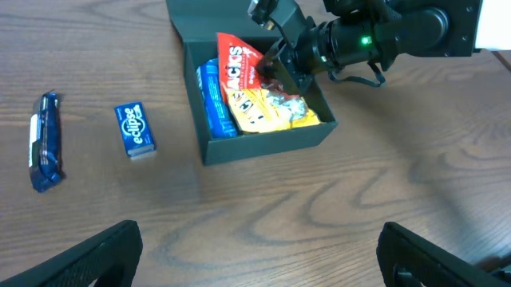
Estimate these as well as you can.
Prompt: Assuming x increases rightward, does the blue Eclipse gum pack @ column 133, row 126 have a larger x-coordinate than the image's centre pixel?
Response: no

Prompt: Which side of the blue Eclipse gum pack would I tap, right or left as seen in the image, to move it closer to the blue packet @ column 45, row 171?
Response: right

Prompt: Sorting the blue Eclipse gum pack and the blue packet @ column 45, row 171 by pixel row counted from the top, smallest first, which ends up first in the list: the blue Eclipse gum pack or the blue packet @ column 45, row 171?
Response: the blue Eclipse gum pack

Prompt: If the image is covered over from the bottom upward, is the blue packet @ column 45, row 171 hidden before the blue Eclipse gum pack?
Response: yes

